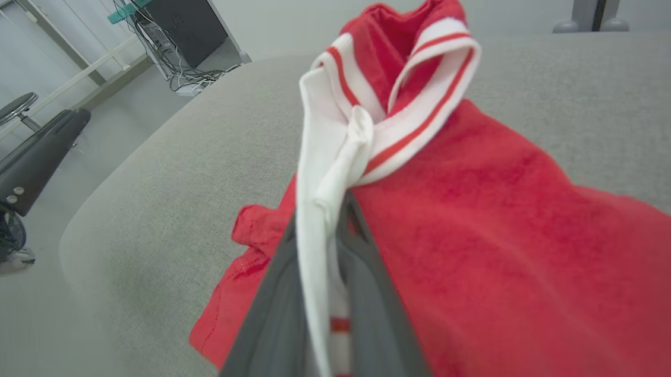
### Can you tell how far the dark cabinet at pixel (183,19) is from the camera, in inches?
75.1

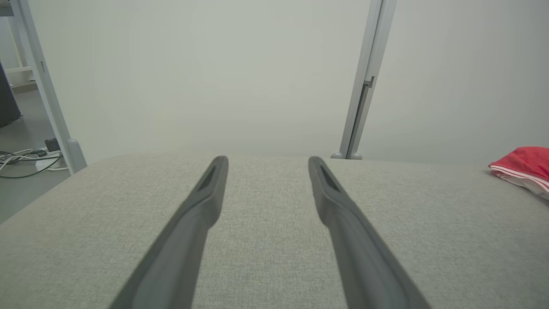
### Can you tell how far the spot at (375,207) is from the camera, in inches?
11.8

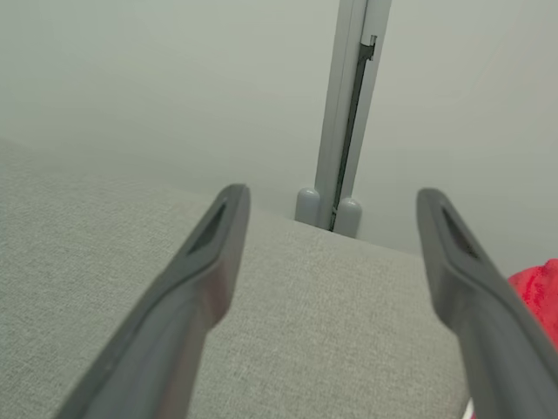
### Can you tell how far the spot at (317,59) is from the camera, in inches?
24.1

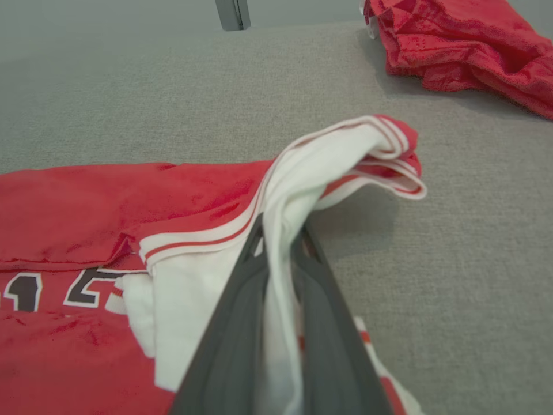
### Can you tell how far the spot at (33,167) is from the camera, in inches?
8.6

